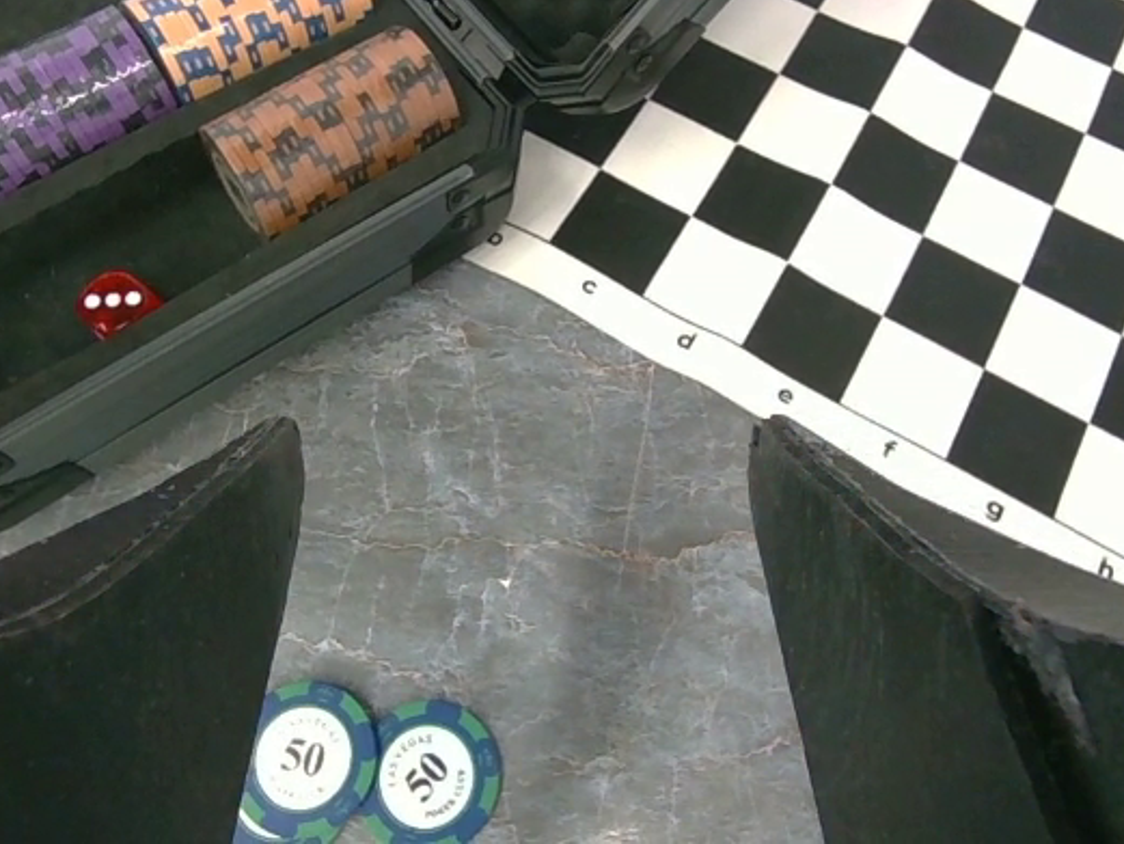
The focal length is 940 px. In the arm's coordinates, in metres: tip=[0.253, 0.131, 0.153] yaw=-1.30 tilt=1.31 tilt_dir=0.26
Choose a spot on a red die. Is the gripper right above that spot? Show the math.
Red die: at (117, 303)
Going straight down, the gripper lands at: (519, 583)
Error right in the image ~ -0.110 m
Error up in the image ~ 0.065 m
Image right, in the arm's axes = (cos(yaw), sin(yaw)) = (cos(-1.30), sin(-1.30)) = (0.267, -0.964)
Image up, in the arm's axes = (-sin(yaw), cos(yaw)) = (0.964, 0.267)
Move = error right * image right + error up * image up = -0.110 * (0.267, -0.964) + 0.065 * (0.964, 0.267) = (0.033, 0.123) m
New position = tip + move = (0.253, 0.131) + (0.033, 0.123) = (0.286, 0.254) m
Length of the move = sqrt(0.033**2 + 0.123**2) = 0.127 m
Lined up (within 0.02 m)? 0.127 >= 0.02, so no
